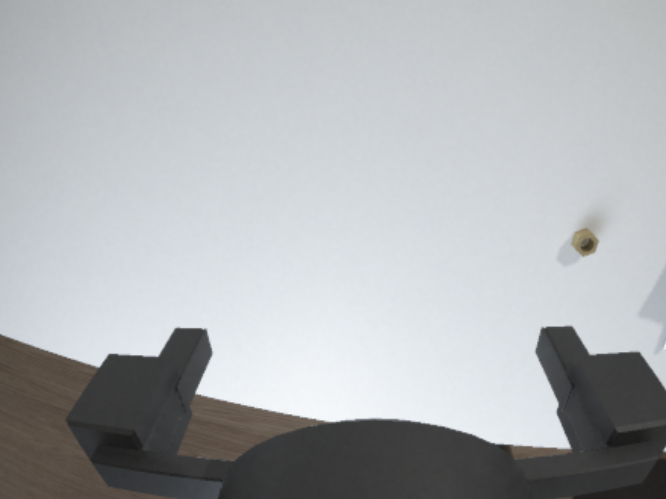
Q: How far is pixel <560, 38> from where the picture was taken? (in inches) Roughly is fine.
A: 7 inches.
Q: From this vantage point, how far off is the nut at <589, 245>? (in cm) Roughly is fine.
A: That's 20 centimeters.
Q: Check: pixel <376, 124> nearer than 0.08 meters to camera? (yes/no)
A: no
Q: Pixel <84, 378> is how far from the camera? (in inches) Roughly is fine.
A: 52 inches.
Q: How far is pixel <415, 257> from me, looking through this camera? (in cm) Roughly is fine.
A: I'd estimate 22 centimeters.
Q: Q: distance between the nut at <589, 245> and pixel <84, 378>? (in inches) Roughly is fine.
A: I'd say 62 inches.
